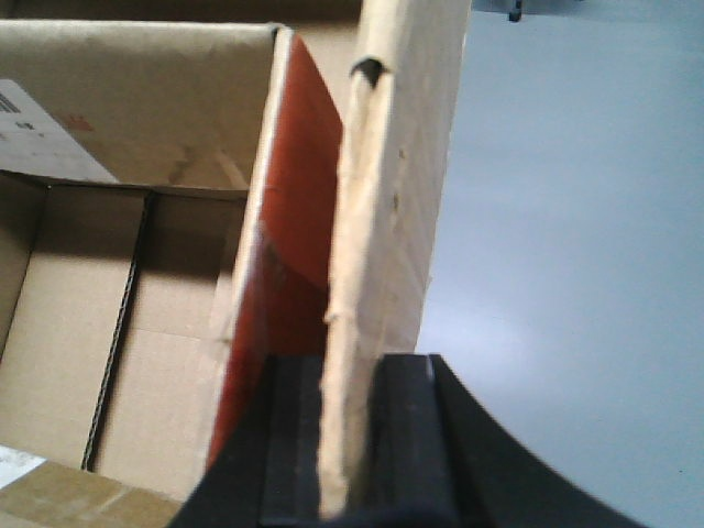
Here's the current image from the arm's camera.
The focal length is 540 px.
- How far does the camera sit from the surface at (573, 190), in centimetres?
- Its depth is about 144.3 centimetres.
- How far does the camera sit from the surface at (664, 435), in centimetres?
- Its depth is about 122.5 centimetres.
- How far does the camera sit from the surface at (378, 407), in centimetres?
- Its depth is about 9.2 centimetres.
- How far does the camera sit from the surface at (19, 112), in centimetres?
- Its depth is about 23.1 centimetres.
- How far does the camera sit from the surface at (98, 263), in centimetres?
- Its depth is about 30.7 centimetres.
- How far does the camera sit from the surface at (551, 485), in centimetres?
- Its depth is about 6.7 centimetres.
- Guess how far the surface at (41, 178) is from the lens. Use centimetres.
- Its depth is about 31.0 centimetres.
